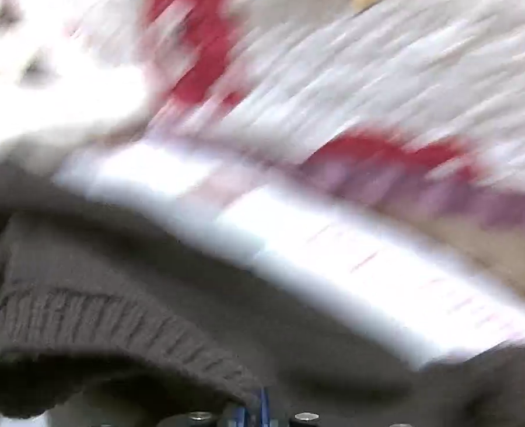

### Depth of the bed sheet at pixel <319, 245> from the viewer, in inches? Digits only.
16.8

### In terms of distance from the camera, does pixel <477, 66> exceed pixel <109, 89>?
No.

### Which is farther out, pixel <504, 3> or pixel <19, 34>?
pixel <19, 34>

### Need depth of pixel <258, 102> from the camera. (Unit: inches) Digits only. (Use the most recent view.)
21.2

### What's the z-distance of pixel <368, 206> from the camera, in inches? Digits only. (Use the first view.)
19.4

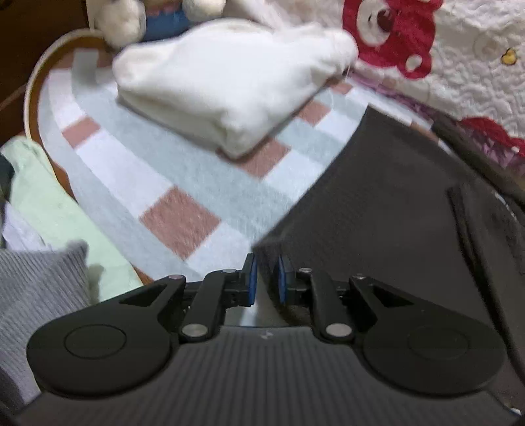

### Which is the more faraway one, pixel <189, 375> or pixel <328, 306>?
pixel <328, 306>

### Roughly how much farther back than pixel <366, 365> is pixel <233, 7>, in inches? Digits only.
14.4

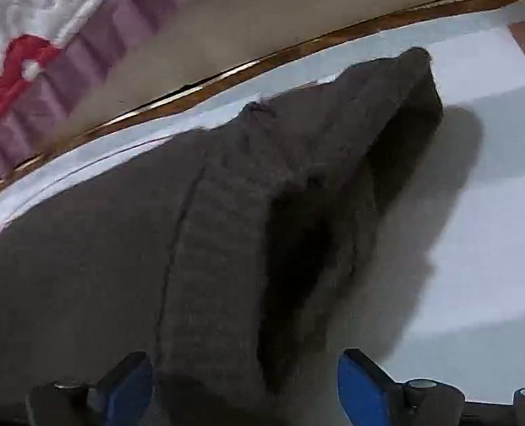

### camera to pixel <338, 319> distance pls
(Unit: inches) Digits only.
9.2

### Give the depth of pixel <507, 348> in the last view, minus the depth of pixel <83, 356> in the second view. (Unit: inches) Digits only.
5.8

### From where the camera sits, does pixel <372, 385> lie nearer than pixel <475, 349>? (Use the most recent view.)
Yes.

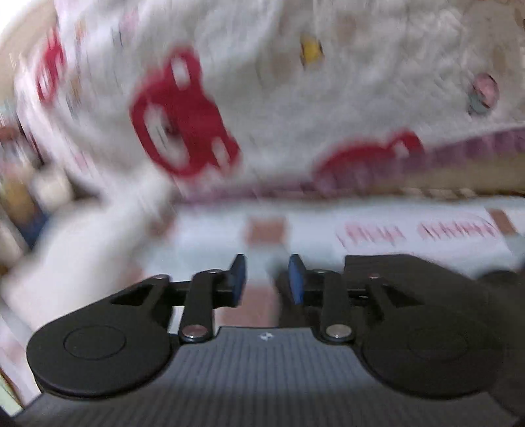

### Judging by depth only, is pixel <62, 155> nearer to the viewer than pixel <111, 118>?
No.

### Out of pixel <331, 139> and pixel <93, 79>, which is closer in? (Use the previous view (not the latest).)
pixel <331, 139>

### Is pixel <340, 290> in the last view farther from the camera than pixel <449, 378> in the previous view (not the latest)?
No.

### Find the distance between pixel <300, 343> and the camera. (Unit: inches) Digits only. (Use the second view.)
2.3

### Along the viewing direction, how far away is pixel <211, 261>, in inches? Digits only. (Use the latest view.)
14.9

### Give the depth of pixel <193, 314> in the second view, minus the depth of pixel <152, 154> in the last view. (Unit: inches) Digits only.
-14.9

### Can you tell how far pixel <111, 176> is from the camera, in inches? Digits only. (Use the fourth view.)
20.6

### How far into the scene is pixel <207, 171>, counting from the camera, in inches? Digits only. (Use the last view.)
17.0

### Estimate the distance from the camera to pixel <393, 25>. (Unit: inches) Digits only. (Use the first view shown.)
16.0

